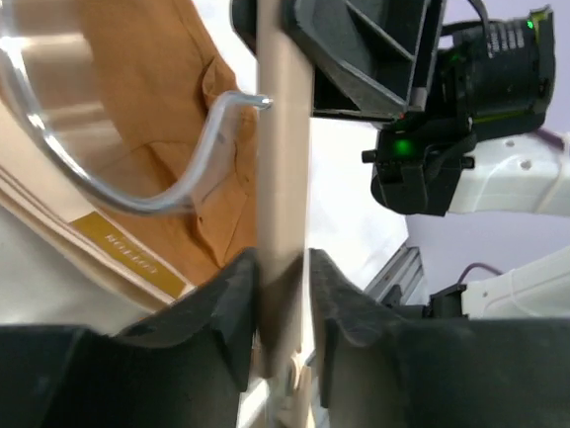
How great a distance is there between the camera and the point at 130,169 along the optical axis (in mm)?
232

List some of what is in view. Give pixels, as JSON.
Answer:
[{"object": "hanger", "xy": [282, 147]}]

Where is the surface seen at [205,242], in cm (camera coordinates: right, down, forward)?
(-5.5, 2.0, 27.3)

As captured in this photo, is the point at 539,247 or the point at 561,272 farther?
the point at 539,247

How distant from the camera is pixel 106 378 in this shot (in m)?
0.045

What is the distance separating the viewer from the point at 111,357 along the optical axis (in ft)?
0.145

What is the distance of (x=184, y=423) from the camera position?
0.230 ft

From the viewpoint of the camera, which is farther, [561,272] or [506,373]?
[561,272]

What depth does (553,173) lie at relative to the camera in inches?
10.97

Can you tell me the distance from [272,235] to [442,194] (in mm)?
219

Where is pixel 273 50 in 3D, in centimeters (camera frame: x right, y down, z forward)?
(-0.4, -5.0, 11.7)

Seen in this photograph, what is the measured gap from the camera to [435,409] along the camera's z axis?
35 mm

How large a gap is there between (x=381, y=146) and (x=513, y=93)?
0.303 feet

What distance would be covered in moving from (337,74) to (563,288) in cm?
38.6

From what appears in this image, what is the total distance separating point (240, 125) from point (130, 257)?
0.158m

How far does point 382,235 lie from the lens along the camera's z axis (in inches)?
25.60

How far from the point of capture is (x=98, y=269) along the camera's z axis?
0.670 feet
